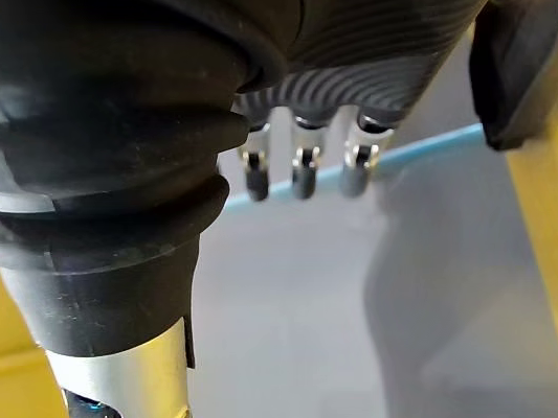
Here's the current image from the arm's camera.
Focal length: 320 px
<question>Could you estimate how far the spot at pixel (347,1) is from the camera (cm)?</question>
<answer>~6.4 centimetres</answer>
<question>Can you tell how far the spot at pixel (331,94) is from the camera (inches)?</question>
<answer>~4.0 inches</answer>
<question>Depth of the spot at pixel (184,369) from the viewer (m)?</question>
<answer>~0.107 metres</answer>
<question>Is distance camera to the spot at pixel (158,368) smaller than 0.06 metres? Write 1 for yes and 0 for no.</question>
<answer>0</answer>
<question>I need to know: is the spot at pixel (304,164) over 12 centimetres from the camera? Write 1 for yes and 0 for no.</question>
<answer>1</answer>
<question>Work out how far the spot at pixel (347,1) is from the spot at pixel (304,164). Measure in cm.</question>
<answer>~11.9 centimetres</answer>
